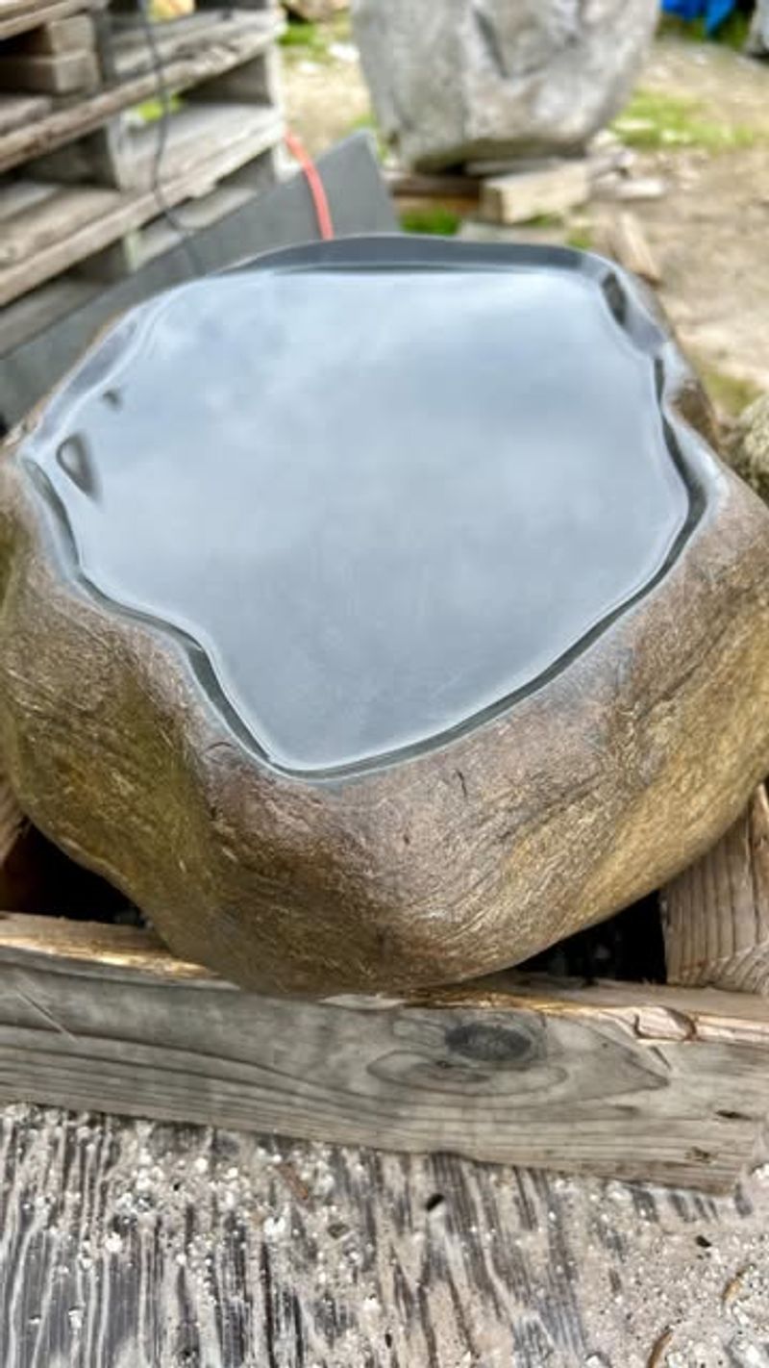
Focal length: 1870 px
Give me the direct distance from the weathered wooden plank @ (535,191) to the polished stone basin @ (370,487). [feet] I get 4.6 feet.
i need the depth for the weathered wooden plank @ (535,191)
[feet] 8.4 feet, roughly.
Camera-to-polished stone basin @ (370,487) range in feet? The camera is 4.2 feet from the polished stone basin @ (370,487).
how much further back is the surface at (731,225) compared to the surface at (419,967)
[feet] The gap is 5.2 feet.
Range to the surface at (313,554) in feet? I'd estimate 4.1 feet.
